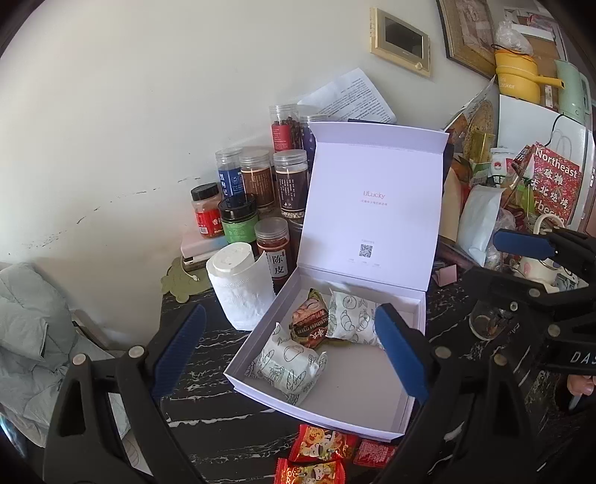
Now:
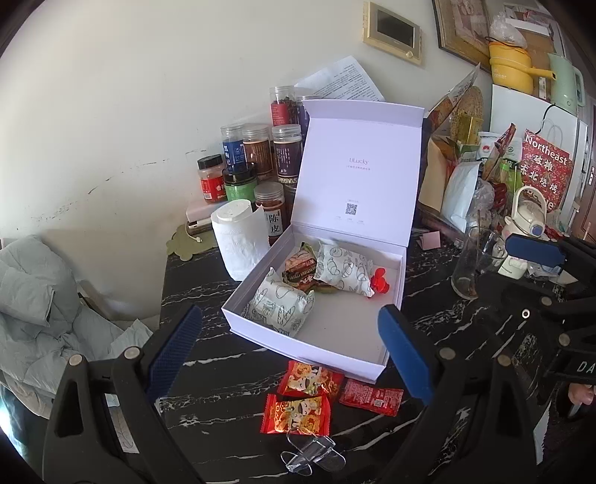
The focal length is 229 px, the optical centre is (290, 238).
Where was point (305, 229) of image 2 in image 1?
[314, 272]
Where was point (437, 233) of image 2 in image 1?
[453, 267]
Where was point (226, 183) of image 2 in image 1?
[223, 219]
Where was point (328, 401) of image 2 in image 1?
[342, 465]
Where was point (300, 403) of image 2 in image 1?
[313, 468]
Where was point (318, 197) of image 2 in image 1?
[328, 236]
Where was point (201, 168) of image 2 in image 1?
[195, 199]
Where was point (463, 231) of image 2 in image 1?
[481, 264]
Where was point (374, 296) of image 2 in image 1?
hidden
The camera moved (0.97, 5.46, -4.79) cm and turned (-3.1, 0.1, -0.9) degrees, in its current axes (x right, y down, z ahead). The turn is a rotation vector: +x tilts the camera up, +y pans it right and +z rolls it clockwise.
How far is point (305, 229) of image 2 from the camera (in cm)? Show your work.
Same point in image 1: (314, 272)
Lens distortion: small
With the camera's turn undone = (314, 272) rotated by (3.1, -0.1, 0.9) degrees = (313, 260)
Shift in y = 260 - 229 = 31 px
Pixels from centre = 260 - 238 = 22 px
Depth = (focal length · move down - pixels from centre · move ahead) / shift = (229 · 5.46 - 22 · (-4.79)) / 31 = (1250.34 - (-105.38)) / 31 = 1355.72 / 31 = 43.7 cm
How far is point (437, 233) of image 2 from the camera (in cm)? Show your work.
Same point in image 1: (453, 267)
Lens distortion: too large to triangulate
Depth by eye ≈ 42.8 cm
